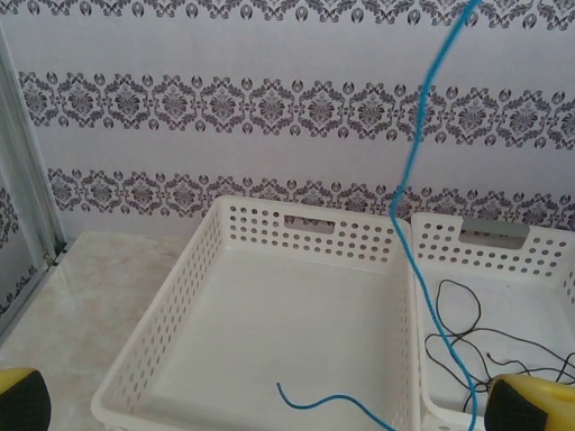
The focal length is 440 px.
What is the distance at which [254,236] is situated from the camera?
0.611 m

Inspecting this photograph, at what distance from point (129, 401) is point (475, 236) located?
0.451 m

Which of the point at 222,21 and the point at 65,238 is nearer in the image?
the point at 222,21

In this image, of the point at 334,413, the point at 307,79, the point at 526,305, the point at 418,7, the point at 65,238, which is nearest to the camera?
the point at 334,413

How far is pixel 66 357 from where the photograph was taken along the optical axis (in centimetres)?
46.4

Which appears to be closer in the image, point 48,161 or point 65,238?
point 48,161

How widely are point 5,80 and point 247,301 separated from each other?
15.68 inches

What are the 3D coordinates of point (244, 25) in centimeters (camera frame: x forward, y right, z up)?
(49.2, -4.8, 21.0)

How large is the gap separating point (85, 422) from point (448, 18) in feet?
1.809

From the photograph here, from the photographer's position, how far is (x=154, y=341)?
1.399 ft

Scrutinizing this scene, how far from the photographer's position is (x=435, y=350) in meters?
0.494

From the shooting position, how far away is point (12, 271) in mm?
588

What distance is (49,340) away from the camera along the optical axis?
1.576 feet

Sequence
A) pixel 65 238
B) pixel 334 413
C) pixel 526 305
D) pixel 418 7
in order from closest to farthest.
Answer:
pixel 334 413 → pixel 418 7 → pixel 526 305 → pixel 65 238

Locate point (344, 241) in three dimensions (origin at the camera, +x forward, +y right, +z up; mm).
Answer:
(590, 74, -35)

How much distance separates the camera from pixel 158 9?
1.592 ft

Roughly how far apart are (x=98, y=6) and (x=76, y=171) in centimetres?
22.2

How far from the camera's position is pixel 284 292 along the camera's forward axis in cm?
56.1

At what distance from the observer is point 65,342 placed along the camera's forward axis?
1.574 feet

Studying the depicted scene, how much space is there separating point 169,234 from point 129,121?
177 millimetres

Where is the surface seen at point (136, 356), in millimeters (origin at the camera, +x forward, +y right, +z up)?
(393, -139, -129)

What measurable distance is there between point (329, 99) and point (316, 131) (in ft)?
0.143
